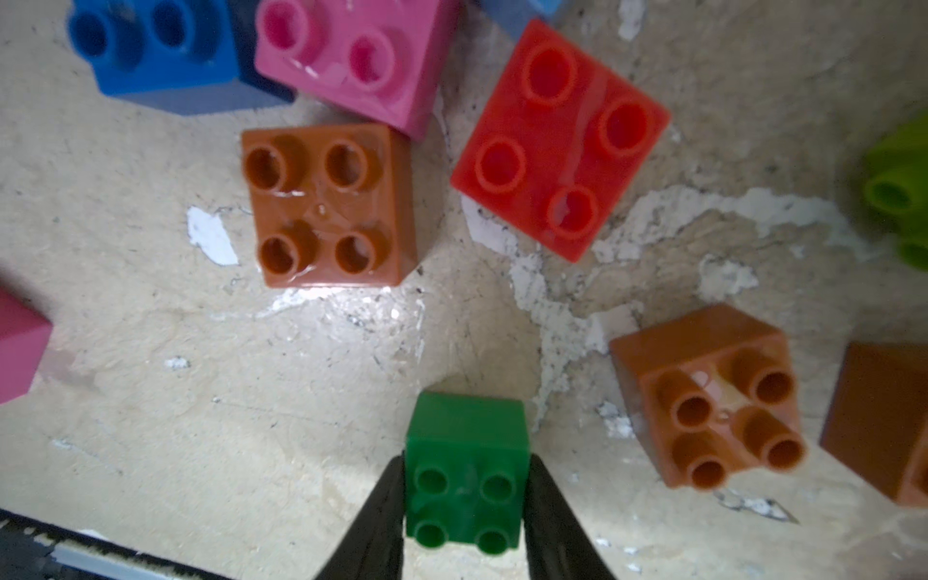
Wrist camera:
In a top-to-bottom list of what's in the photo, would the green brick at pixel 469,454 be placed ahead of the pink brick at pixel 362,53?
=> no
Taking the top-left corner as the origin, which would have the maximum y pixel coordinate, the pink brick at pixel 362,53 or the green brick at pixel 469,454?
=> the green brick
